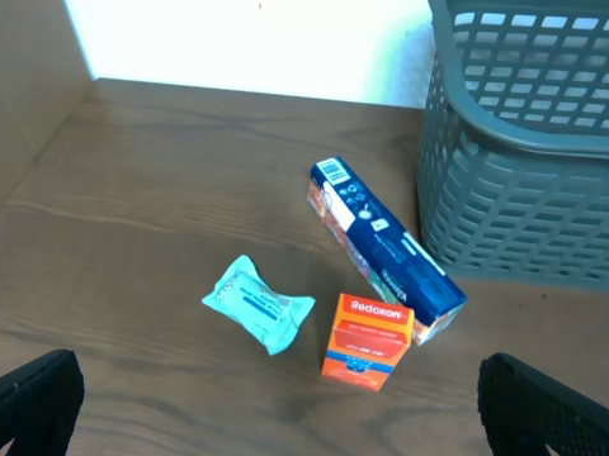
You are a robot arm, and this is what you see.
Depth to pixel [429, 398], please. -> About 0.474m.
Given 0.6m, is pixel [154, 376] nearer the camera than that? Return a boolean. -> True
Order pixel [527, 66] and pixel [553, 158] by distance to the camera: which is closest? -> Pixel [553, 158].
